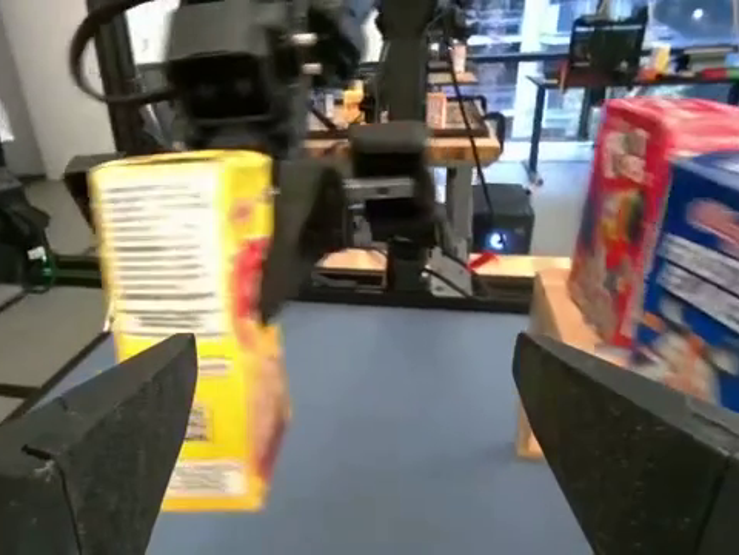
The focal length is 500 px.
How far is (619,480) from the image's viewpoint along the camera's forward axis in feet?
0.263

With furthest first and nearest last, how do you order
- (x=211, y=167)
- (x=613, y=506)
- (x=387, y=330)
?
1. (x=387, y=330)
2. (x=211, y=167)
3. (x=613, y=506)

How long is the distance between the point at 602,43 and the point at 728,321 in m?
3.930

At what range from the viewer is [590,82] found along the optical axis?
3562 millimetres

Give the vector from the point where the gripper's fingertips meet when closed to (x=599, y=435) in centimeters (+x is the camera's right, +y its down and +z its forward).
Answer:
(3.7, 0.8, -2.6)

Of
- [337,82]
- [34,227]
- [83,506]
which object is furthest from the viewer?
[34,227]

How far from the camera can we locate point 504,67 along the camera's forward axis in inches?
161.33

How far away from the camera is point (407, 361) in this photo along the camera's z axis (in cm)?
56.4

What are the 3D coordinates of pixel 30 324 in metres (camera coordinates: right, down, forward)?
(-1.745, 0.242, 2.392)

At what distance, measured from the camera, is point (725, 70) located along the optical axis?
3.640m

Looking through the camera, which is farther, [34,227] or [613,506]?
[34,227]

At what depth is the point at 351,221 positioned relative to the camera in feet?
0.859

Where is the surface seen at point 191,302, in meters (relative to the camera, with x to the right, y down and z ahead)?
(-0.058, 0.008, 0.158)

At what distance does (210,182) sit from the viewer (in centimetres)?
15.4

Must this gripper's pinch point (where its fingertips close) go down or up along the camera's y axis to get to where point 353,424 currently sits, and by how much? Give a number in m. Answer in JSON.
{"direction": "down", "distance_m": 0.122}

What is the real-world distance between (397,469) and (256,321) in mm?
286

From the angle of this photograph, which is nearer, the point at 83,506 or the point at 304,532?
the point at 83,506

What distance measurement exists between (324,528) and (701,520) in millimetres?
355

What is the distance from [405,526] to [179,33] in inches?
14.02

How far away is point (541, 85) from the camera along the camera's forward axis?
3.742 meters

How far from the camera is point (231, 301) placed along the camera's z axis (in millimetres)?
161

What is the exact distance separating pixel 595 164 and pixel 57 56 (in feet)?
14.228

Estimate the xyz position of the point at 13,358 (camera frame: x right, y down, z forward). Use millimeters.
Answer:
(-1632, 371, 2121)

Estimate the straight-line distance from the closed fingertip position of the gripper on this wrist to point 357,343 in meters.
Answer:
0.493

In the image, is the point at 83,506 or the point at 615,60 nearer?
the point at 83,506

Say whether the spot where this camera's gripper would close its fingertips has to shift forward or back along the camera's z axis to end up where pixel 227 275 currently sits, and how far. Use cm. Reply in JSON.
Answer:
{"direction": "forward", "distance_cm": 5.0}

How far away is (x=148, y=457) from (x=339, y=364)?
486mm
